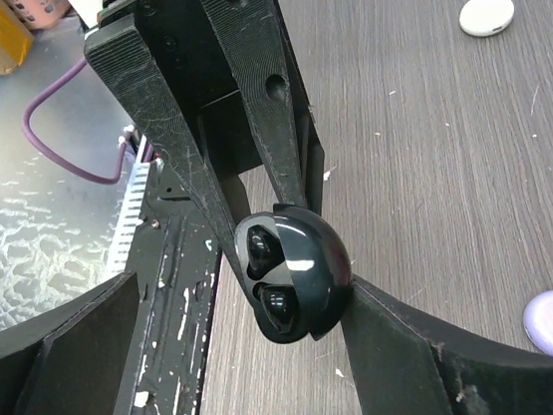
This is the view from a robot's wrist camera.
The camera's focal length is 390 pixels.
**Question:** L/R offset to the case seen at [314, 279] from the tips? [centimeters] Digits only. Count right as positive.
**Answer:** 2.4

